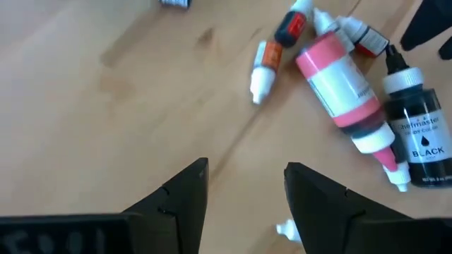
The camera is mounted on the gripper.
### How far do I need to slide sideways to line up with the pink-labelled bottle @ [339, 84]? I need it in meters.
right by 0.070

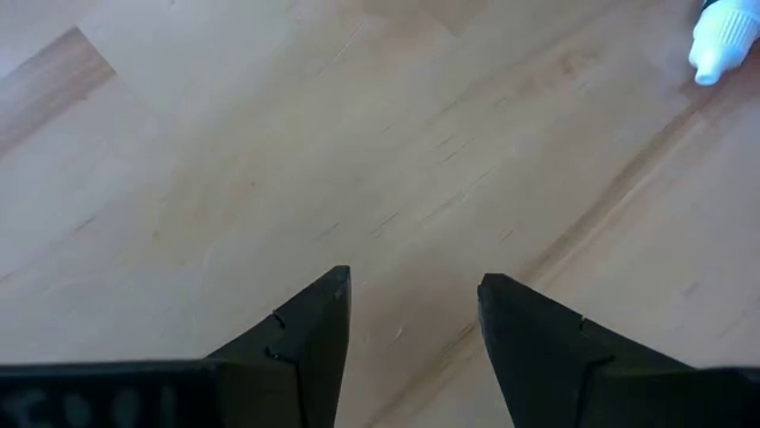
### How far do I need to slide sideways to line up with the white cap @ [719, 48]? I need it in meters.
right by 0.097

